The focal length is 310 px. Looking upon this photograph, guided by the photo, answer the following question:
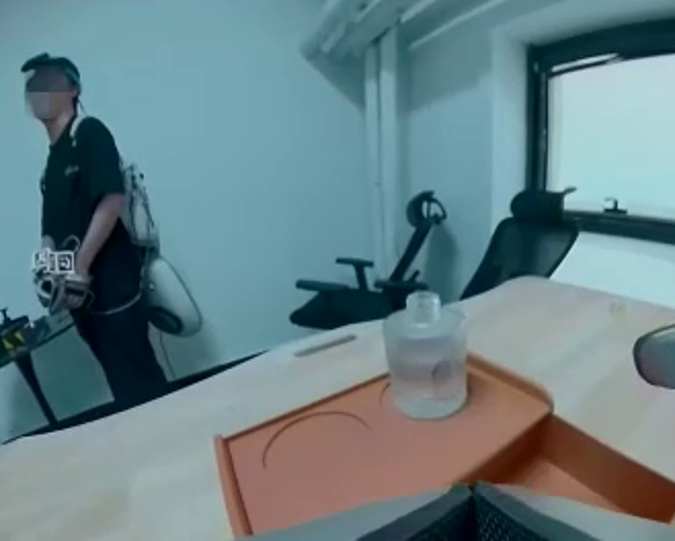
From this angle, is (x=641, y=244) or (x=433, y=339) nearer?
(x=433, y=339)

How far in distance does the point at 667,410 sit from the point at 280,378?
1.752 feet

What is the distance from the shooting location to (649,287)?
85.5 centimetres

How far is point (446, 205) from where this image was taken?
1622 mm

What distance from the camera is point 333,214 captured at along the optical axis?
7.043 feet

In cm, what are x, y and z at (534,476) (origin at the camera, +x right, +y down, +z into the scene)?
(15.4, 17.4, 18.5)

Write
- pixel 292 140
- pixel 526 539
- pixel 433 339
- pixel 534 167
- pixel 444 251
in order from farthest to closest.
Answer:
pixel 292 140
pixel 444 251
pixel 534 167
pixel 433 339
pixel 526 539

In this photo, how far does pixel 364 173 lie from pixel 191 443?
2.05 metres

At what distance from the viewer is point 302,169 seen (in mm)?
2038

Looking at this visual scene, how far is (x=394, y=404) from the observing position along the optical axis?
23.6 centimetres

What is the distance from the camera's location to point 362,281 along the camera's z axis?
6.314 ft

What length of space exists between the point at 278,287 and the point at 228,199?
0.60 metres

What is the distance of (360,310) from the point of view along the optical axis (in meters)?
1.48

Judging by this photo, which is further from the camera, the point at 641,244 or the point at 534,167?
the point at 534,167

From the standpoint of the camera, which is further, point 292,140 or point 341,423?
point 292,140

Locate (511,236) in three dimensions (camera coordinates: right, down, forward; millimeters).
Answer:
(707, -167, 1165)

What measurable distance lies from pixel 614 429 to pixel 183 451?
1.607 feet

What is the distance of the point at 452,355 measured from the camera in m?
0.20

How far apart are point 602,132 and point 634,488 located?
1521mm

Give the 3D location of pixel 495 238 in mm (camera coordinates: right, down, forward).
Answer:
(679, -163, 1261)

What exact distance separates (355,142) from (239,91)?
2.567ft

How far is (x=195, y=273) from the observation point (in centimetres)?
189.1

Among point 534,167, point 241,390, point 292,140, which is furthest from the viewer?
point 292,140
